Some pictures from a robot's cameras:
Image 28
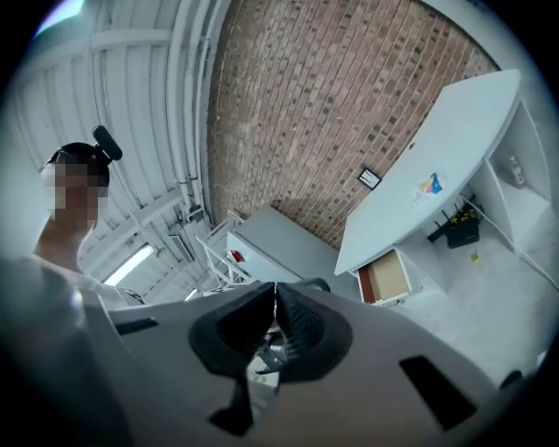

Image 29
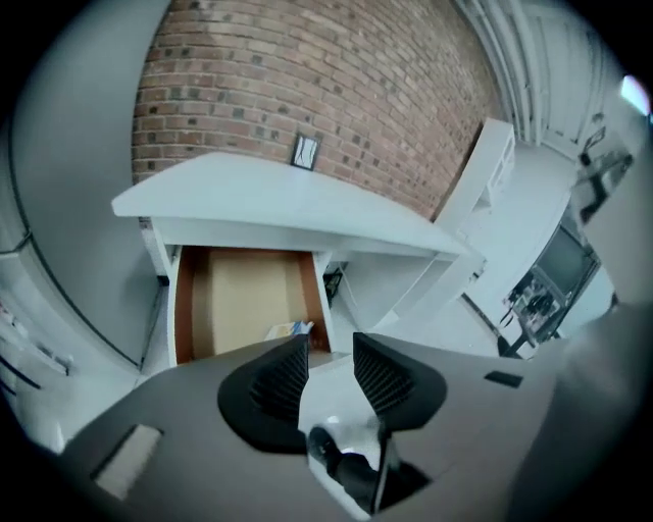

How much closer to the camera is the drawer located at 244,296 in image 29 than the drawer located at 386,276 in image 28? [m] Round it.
0.3
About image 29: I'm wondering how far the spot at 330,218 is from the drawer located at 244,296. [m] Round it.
0.3
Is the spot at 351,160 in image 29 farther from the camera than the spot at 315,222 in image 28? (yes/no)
No
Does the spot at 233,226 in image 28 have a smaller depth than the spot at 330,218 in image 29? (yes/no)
No
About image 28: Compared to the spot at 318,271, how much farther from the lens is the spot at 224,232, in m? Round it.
0.7
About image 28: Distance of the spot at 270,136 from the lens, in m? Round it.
1.1
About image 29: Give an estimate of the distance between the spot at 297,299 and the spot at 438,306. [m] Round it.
1.6
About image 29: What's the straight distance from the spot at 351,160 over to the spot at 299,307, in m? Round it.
0.8
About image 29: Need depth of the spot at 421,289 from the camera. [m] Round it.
0.9
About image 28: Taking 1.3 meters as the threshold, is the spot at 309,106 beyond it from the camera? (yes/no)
No
